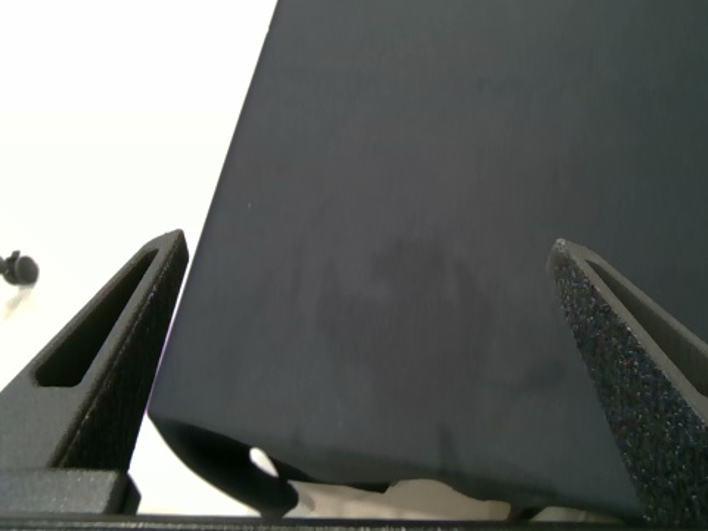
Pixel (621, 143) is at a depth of 41.0 cm.
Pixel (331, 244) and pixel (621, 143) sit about 25.7 cm from each other.
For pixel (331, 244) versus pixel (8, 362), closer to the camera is pixel (331, 244).
